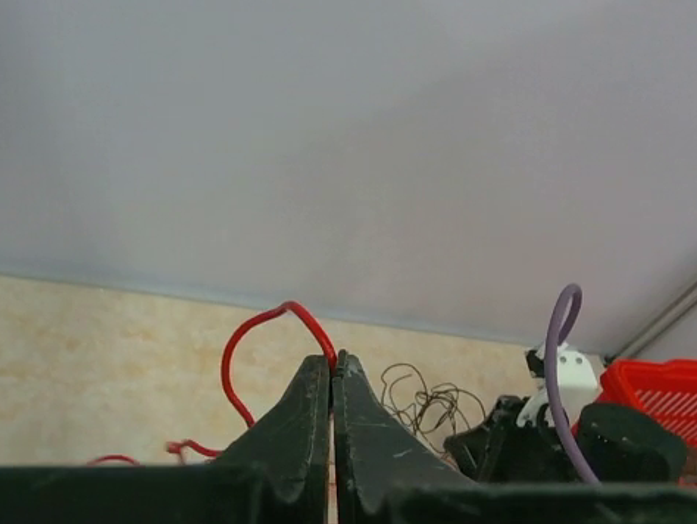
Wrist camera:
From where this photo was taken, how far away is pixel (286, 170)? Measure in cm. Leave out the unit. 66
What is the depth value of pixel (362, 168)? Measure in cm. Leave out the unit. 67
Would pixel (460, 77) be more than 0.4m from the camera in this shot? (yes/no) Yes
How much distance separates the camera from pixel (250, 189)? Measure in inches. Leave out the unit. 26
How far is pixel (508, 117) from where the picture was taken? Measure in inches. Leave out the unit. 26
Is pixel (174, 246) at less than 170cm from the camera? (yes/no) Yes
